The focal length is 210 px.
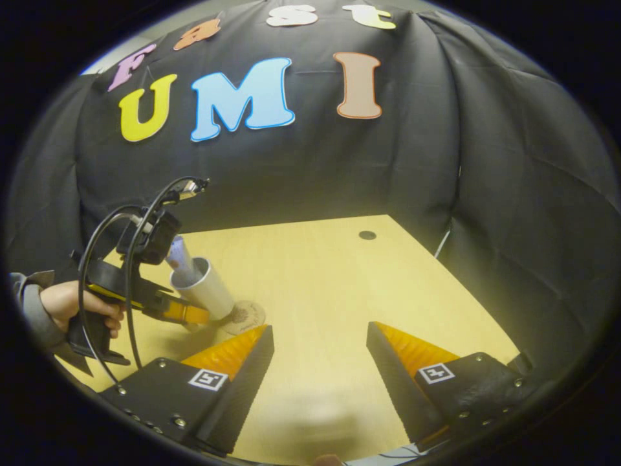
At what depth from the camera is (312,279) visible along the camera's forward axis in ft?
1.35

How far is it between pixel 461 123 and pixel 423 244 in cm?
54.2

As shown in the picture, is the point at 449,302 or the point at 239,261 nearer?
the point at 449,302

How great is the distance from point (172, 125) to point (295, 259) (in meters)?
0.65

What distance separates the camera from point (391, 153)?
0.59 m

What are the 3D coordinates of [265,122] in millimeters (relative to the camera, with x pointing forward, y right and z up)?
(518, -134, 370)

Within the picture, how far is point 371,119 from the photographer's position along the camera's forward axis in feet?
1.73

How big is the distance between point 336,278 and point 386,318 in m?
0.14

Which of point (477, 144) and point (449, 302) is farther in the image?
point (477, 144)

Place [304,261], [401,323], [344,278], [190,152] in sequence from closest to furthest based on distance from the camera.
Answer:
1. [401,323]
2. [344,278]
3. [304,261]
4. [190,152]

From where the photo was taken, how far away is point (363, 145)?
0.57 m

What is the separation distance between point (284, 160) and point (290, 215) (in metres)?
0.20

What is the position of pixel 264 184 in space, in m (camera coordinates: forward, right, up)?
(0.621, -0.143, 0.173)

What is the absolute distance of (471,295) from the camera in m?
0.31

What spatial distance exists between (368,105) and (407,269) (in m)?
0.54

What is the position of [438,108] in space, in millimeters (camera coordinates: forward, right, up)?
(466, 420, 476)

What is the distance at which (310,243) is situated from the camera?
21.85 inches

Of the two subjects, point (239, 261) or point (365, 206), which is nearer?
point (239, 261)

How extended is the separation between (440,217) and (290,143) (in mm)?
584

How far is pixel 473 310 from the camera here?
27.2 cm

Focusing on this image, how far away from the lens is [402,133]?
0.54m

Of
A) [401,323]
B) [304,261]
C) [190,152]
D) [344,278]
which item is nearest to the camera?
[401,323]

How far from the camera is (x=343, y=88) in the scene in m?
0.48
